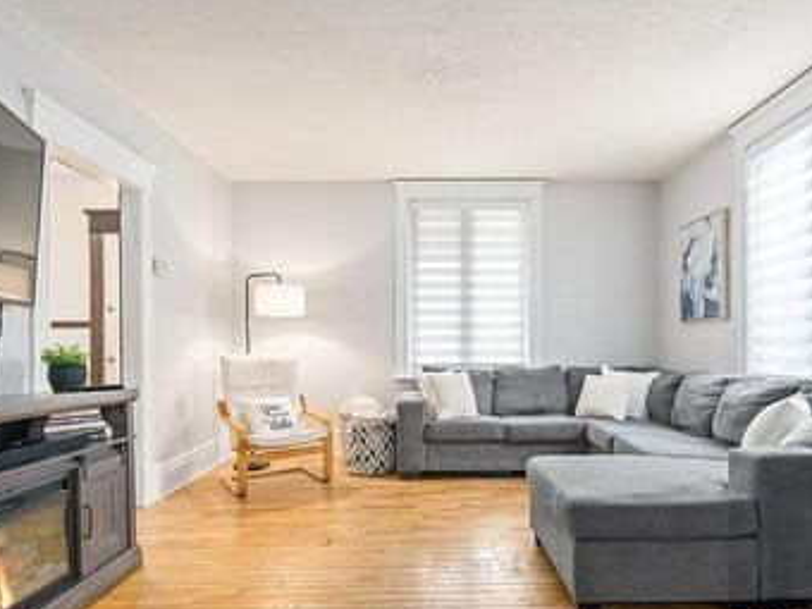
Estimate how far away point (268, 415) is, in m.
4.19
